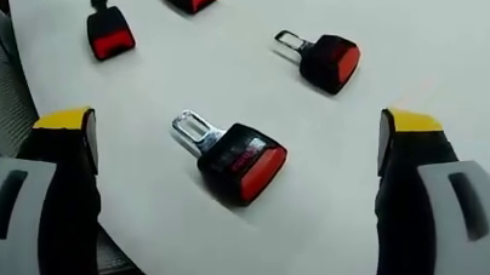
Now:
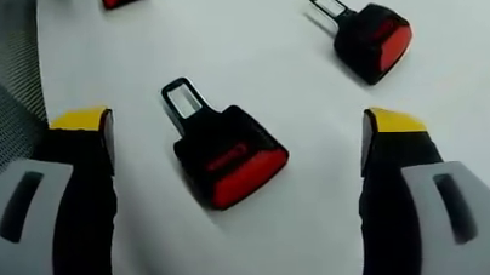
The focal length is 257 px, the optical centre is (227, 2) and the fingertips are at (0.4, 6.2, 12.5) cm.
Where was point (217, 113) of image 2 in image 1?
[224, 131]
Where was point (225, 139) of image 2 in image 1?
[237, 147]
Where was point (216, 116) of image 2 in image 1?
[225, 133]
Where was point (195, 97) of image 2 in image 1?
[202, 124]
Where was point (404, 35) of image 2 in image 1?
[354, 54]
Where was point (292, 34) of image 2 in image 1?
[263, 66]
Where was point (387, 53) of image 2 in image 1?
[343, 69]
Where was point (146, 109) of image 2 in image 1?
[160, 143]
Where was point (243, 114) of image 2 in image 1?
[245, 128]
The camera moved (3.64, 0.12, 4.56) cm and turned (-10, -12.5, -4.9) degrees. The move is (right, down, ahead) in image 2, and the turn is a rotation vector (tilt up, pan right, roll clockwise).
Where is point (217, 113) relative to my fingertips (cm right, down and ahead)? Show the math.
In image 1: (224, 131)
Lens distortion: noticeable, but triangulation still works here
Corrected for the turn = (224, 131) rotated by (10, 12.5, 4.9) degrees = (270, 82)
Disparity in x = 270 − 217 = 53 px
Pixels from centre = 270 − 227 = 43 px
Depth = (focal length × move right − pixels from centre × move ahead) ÷ disparity = (257 × 3.64 − 43 × 4.56) ÷ 53 = (935.48 − 196.08) ÷ 53 = 739.4 ÷ 53 = 14.0 cm
Right of the camera ≈ -0.6 cm
Down from the camera ≈ 6.4 cm
Offset = (right, down, depth) − fingertips = (-0.6, 6.4, 14.0) − (0.4, 6.2, 12.5) = (-1.0, 0.2, 1.5) cm
Between the fingers? maybe
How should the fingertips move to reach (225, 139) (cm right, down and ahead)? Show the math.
In image 1: (237, 147)
Lens distortion: noticeable, but triangulation still works here
Corrected for the turn = (237, 147) rotated by (10, 12.5, 4.9) degrees = (281, 98)
Disparity in x = 281 − 225 = 56 px
Pixels from centre = 281 − 227 = 54 px
Depth = (focal length × move right − pixels from centre × move ahead) ÷ disparity = (257 × 3.64 − 54 × 4.56) ÷ 56 = (935.48 − 246.24) ÷ 56 = 689.24 ÷ 56 = 12.3 cm
Right of the camera ≈ -0.1 cm
Down from the camera ≈ 7.3 cm
Offset = (right, down, depth) − fingertips = (-0.1, 7.3, 12.3) − (0.4, 6.2, 12.5) = (-0.5, 1.1, -0.2) cm
Between the fingers? maybe
